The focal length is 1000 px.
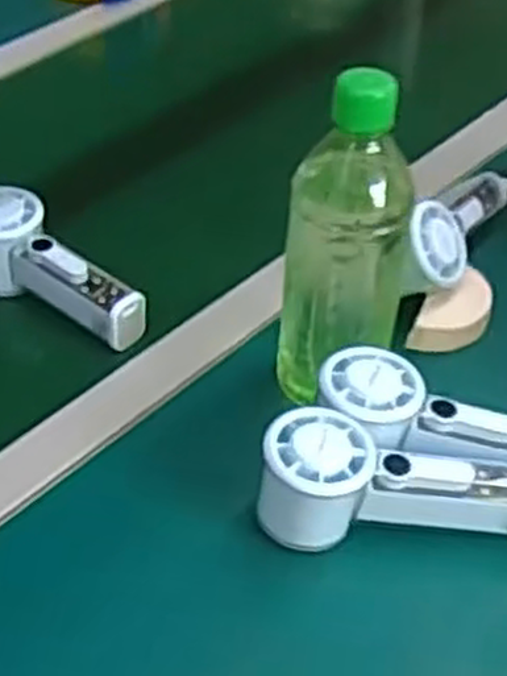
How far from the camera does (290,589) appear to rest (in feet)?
1.772

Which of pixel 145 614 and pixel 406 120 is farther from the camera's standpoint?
pixel 406 120

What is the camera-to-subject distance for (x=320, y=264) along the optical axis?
22.02 inches

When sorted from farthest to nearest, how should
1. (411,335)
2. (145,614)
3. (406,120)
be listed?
(406,120), (411,335), (145,614)

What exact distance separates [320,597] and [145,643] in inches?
3.93

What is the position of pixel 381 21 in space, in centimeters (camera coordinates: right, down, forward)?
(17.7, -43.9, 145.2)

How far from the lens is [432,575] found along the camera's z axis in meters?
0.547

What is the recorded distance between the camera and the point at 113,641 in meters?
0.503

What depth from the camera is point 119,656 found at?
1.637 ft

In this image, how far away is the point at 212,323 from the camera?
2.212ft

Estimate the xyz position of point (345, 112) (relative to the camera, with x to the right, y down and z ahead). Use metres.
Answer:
(0.045, -0.110, 0.509)

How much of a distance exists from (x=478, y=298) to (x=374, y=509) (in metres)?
0.201

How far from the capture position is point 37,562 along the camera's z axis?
0.522 meters

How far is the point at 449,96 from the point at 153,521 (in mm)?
1261

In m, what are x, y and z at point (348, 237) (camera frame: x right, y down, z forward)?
(0.050, -0.052, 0.537)

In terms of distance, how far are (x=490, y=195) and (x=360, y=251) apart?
235 mm

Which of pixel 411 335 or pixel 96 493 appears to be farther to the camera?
pixel 411 335

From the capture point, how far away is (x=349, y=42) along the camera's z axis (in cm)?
143.1

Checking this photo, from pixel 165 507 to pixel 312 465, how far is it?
10.0 centimetres

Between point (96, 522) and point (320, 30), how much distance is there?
101.3 centimetres

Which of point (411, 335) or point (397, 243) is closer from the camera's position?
point (397, 243)

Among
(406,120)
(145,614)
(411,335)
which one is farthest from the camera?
(406,120)

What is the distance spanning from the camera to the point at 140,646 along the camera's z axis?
1.660 ft
